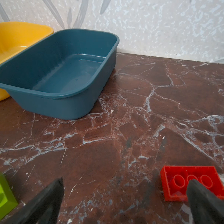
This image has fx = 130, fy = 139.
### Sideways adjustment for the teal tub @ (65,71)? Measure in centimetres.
14.0 cm to the left.

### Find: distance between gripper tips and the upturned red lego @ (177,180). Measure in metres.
Around 0.089 m, I'd say.

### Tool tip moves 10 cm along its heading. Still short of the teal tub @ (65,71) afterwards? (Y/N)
Y

